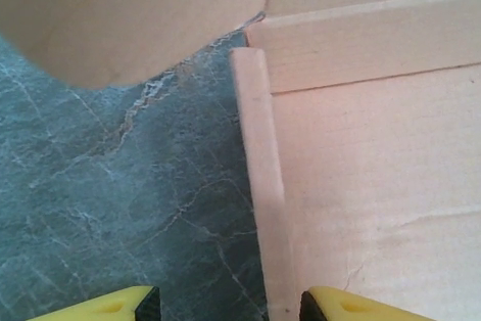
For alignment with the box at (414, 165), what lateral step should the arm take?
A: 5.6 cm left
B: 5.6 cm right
B: 5.6 cm right
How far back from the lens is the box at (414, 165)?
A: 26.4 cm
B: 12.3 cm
B: 12.3 cm
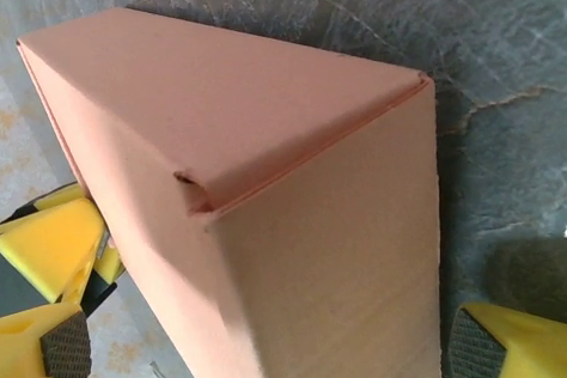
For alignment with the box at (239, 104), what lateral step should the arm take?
0.5 cm left.
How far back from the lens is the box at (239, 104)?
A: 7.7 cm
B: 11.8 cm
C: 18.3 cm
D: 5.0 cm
A: 7.7 cm
